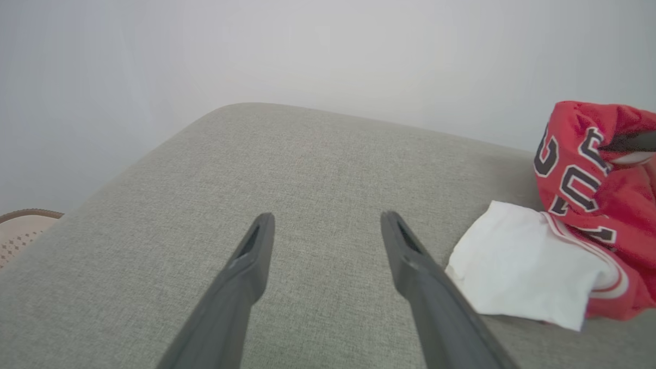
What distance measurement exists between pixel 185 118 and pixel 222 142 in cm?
44.6

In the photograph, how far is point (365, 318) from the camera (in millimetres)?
187

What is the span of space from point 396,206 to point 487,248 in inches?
3.36

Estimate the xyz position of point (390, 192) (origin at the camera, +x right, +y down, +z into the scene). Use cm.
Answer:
(6.6, 0.9, 28.5)

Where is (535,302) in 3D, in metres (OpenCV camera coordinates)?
(0.130, 0.074, 0.163)

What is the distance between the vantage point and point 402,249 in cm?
8.0

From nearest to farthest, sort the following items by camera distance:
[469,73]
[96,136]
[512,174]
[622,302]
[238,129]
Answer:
[622,302] < [512,174] < [238,129] < [469,73] < [96,136]

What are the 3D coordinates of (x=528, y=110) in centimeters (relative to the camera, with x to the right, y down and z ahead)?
(42.0, -15.5, 54.4)

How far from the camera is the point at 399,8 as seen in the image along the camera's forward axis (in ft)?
1.59

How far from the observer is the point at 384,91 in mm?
581

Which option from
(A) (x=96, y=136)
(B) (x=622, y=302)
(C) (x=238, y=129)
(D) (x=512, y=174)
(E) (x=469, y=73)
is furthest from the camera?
(A) (x=96, y=136)

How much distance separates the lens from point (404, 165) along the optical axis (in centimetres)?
33.0

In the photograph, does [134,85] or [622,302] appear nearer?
[622,302]

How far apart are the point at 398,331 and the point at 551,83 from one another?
59.0 centimetres

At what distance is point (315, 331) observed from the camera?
7.09 inches

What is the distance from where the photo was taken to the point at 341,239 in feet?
0.77

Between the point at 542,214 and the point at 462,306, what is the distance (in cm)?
26.0

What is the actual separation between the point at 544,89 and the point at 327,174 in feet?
1.68

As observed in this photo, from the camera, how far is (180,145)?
1.170 ft

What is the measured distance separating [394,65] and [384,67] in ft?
0.07

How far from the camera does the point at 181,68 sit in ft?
2.10

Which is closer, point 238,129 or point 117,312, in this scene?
point 117,312

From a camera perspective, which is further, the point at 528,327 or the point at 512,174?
the point at 512,174
